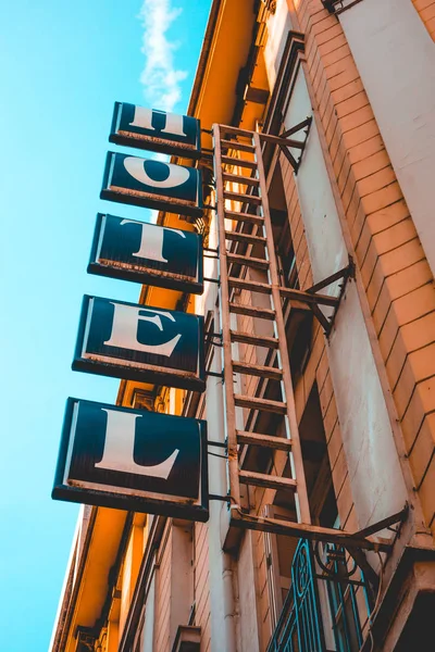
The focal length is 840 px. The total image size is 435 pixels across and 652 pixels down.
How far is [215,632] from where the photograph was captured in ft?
33.5

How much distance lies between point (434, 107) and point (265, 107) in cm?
832

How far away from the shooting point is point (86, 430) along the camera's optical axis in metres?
7.71

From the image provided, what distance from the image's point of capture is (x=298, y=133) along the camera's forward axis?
36.8ft

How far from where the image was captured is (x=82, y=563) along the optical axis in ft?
76.3

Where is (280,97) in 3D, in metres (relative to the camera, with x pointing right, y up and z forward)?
(0.93, 3.39, 12.41)

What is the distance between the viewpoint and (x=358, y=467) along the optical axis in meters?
7.11

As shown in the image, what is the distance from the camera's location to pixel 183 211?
1117 cm

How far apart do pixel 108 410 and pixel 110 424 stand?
0.25 metres

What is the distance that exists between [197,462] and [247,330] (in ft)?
15.8

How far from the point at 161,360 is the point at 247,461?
2.51 m

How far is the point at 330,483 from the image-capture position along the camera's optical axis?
29.2ft

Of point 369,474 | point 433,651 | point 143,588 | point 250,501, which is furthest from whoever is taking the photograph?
point 143,588

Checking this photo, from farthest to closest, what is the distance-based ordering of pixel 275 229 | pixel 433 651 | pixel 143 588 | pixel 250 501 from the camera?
pixel 143 588, pixel 275 229, pixel 250 501, pixel 433 651

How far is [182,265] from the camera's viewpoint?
9.99 meters

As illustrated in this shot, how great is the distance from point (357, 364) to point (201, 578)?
652 cm

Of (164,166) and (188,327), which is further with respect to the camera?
(164,166)

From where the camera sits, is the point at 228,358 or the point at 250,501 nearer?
the point at 228,358

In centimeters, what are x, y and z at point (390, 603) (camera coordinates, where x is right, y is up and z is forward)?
(110, -177, 532)

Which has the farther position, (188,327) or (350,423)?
(188,327)

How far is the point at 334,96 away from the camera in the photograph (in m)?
9.84

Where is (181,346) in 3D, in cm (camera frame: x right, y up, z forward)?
(-38, -21, 866)

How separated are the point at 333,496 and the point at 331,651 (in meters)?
2.86
